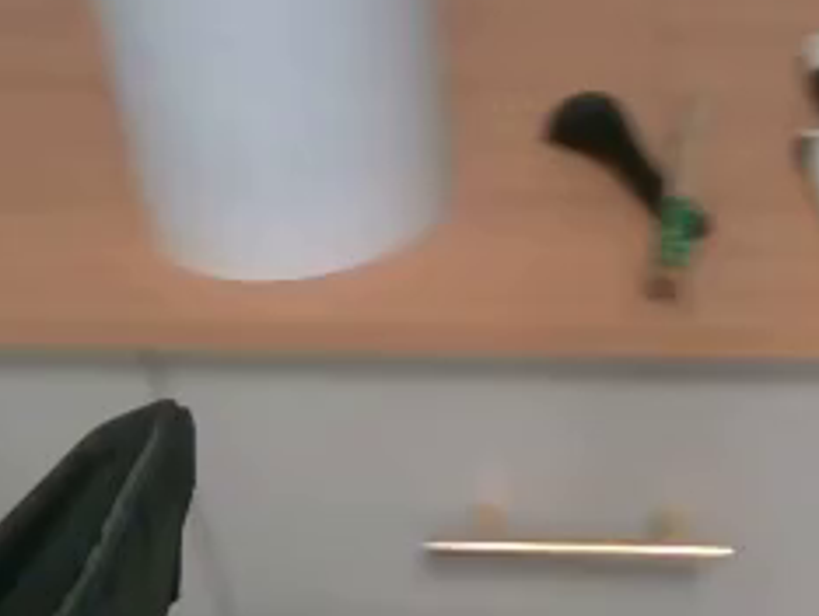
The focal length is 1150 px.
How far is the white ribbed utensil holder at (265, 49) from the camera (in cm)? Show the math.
Actual size ≈ 12.7 cm
Edge pixels: (114, 63), (431, 34)
Apparent size = √((431 − 114)² + (63 − 34)²) = 318 px
Distance = focal length × actual size ÷ apparent size = 1150 × 12.7 ÷ 318 = 45.9 cm
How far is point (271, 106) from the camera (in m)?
0.44
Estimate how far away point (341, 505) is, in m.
0.56
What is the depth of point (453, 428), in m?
0.52
